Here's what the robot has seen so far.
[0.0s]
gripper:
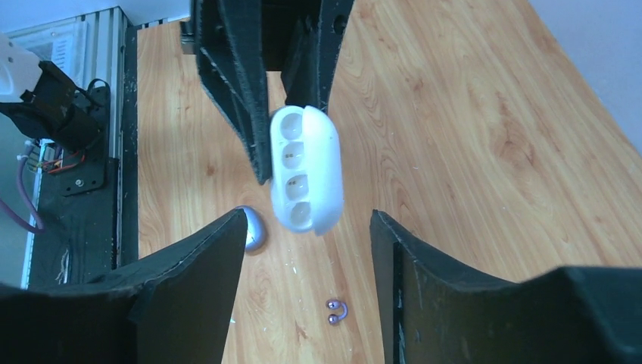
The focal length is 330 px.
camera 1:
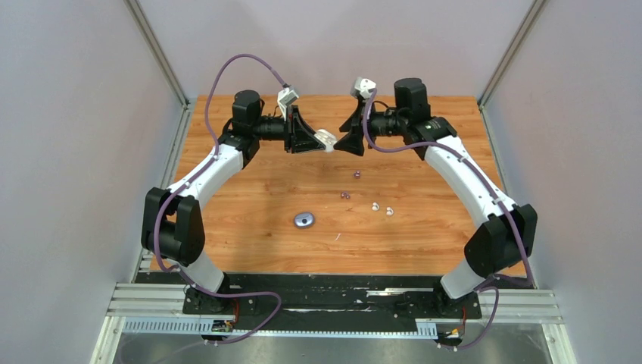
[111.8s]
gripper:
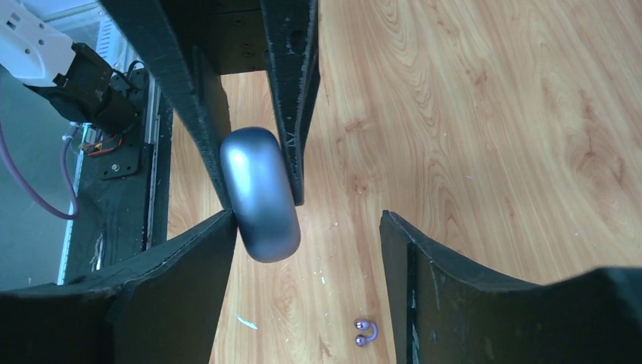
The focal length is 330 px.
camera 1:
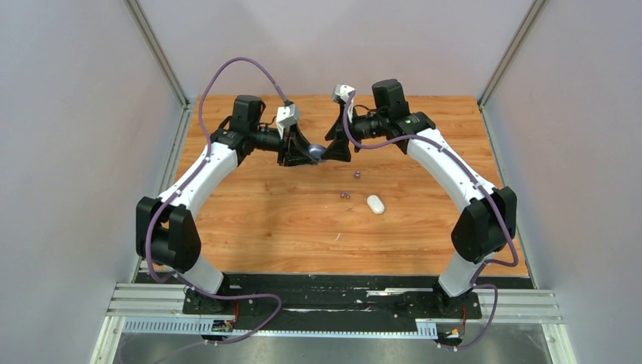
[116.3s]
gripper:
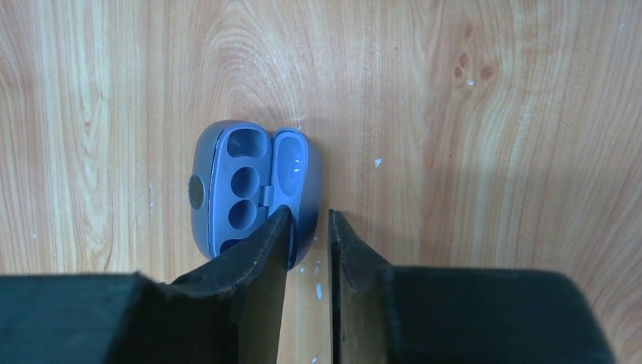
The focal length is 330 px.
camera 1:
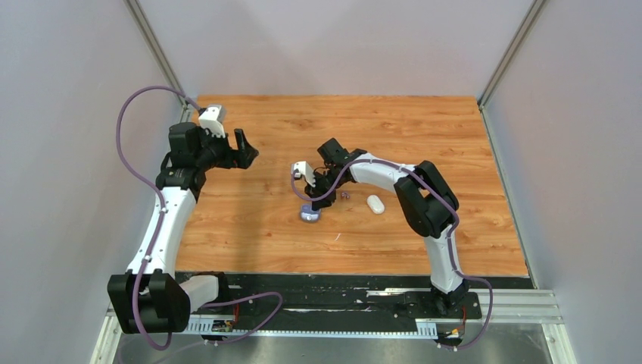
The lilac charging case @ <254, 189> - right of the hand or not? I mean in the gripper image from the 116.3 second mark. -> no
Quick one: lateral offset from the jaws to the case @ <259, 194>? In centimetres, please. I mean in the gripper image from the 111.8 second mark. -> Roughly 1.8 cm left for the case @ <259, 194>.
